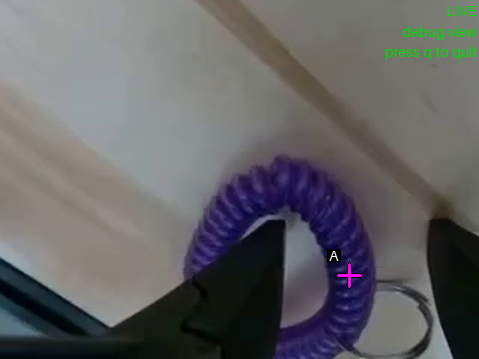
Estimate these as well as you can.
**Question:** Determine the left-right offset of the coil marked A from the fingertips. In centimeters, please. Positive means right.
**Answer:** -0.3

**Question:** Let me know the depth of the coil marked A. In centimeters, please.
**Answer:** 9.8

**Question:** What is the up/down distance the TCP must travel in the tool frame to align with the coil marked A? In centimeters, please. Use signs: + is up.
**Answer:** -0.1

